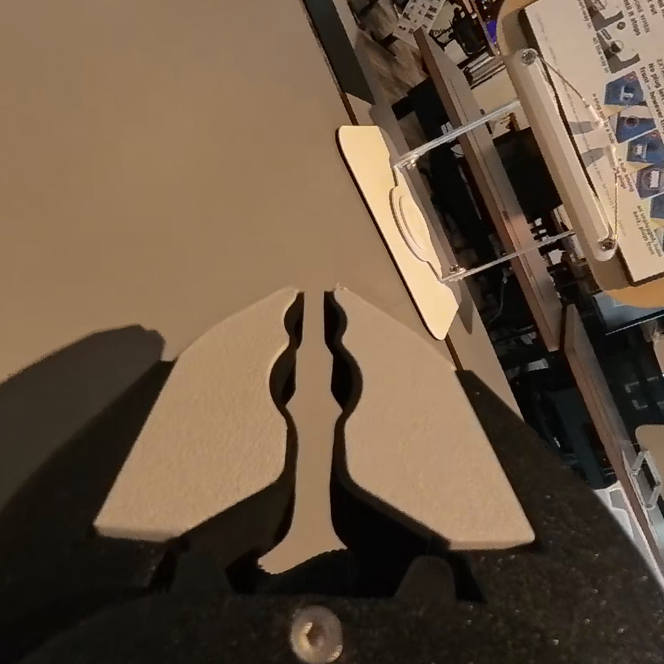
**Estimate the distance between the camera and pixel (x=467, y=2). (Unit: cm)**
Roughly 393.7 cm from the viewpoint.

**If I drew a straight line from pixel (x=297, y=318) to pixel (x=156, y=517), how long would it be? (Unit: cm)**
Somewhere around 6.7 cm.

**Next: pixel (x=502, y=31) or pixel (x=104, y=350), which is closer to the camera?**
Pixel (x=104, y=350) is nearer the lens.

